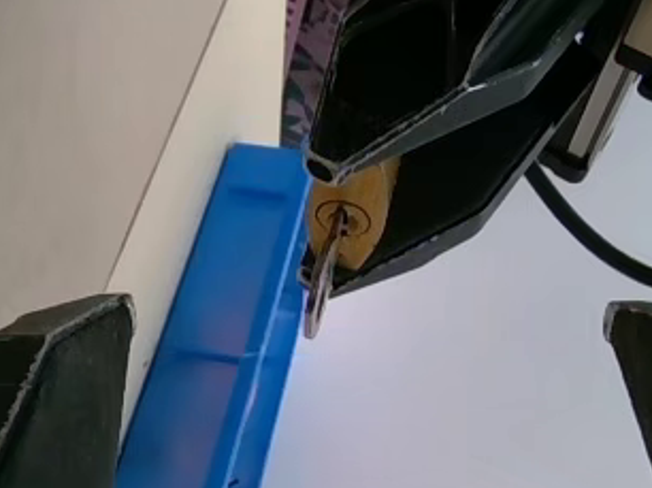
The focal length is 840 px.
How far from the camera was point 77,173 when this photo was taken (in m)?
0.29

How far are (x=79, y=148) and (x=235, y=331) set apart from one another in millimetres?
180

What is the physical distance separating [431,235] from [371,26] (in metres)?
0.04

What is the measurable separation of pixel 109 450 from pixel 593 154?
124 millimetres

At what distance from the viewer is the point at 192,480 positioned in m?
0.40

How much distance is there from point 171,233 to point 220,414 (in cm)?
10.1

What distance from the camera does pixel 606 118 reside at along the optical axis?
0.17 m

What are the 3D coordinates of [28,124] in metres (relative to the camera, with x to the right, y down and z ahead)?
(-0.086, -0.035, 0.244)

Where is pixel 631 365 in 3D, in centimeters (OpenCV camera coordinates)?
(3.7, 1.5, 10.1)

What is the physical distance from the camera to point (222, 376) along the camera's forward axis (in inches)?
17.02

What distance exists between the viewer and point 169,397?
429 millimetres

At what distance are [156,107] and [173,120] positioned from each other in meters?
0.03

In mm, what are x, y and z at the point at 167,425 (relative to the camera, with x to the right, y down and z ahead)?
(-80, 91, 420)

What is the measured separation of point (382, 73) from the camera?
10.1cm

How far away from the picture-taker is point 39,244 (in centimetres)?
27.1

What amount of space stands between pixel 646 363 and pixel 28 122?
19.7 cm

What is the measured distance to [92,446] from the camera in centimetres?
8.3

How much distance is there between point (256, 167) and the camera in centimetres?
51.5
